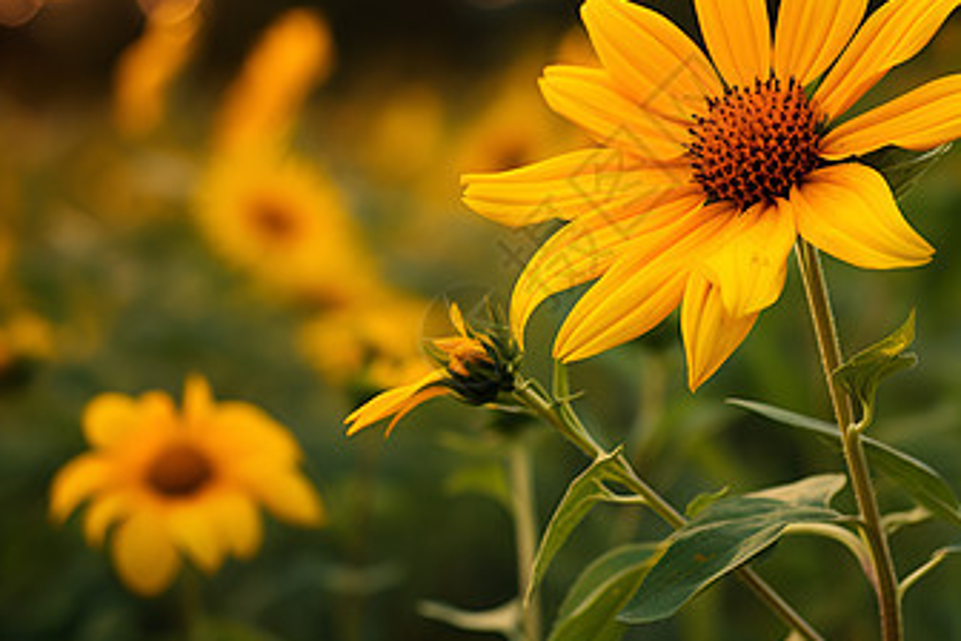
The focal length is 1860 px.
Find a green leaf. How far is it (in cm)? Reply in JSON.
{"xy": [882, 462], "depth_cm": 27.3}
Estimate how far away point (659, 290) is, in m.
0.277
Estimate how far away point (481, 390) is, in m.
0.279
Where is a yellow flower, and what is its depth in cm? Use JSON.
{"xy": [739, 138], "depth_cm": 29.0}
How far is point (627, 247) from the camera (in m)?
0.285
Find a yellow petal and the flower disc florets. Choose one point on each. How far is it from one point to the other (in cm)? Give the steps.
Yellow petal: at (942, 113), depth ≈ 27.0 cm
Flower disc florets: at (753, 144), depth ≈ 29.0 cm
Offset in the image plane ≈ 2.6 cm
Depth offset = 29.0 - 27.0 = 2.0 cm
Total distance = sqrt(offset in the image plane^2 + depth offset^2) = sqrt(2.6^2 + 2.0^2) = 3.3 cm
